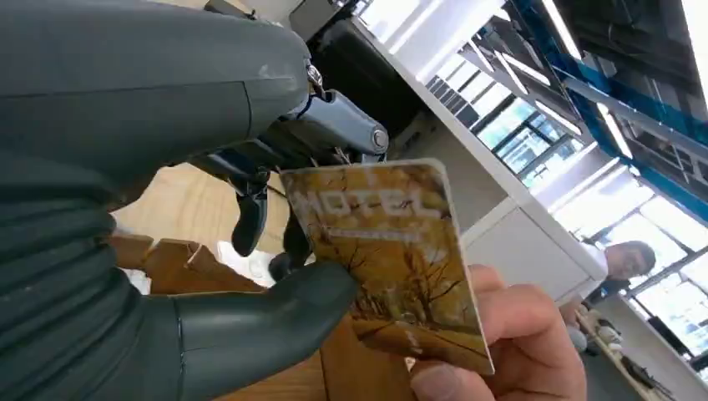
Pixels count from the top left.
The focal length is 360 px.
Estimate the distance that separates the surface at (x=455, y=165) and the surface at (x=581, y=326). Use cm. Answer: I'd say 167.3 centimetres.
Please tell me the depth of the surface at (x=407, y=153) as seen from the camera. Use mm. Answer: It's 740 millimetres away.
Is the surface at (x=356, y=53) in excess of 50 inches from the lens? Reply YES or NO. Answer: NO
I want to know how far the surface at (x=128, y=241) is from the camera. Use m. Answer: About 0.198 metres from the camera.
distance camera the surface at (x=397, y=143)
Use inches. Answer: I'd say 28.6 inches.
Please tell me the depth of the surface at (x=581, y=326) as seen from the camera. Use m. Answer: About 1.802 metres.
